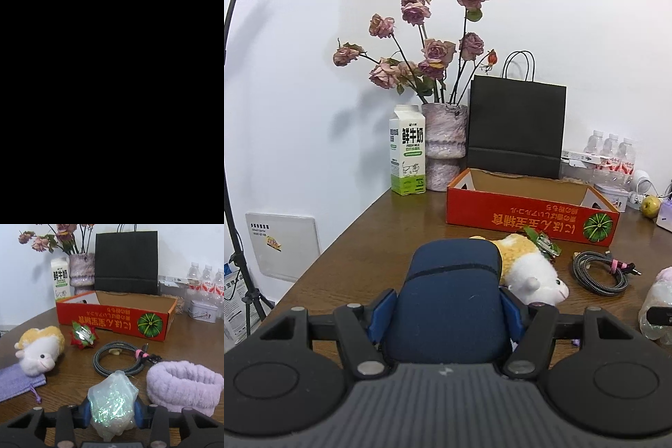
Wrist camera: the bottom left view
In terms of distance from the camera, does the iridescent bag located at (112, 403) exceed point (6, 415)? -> no
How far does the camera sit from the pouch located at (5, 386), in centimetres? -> 21.3 centimetres from the camera.
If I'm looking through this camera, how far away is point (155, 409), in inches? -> Approximately 3.6 inches.
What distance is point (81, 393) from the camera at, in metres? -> 0.212 metres from the camera.
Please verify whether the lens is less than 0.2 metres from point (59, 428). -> yes
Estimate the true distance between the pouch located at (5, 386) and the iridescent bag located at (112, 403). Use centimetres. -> Just about 20.8 centimetres.
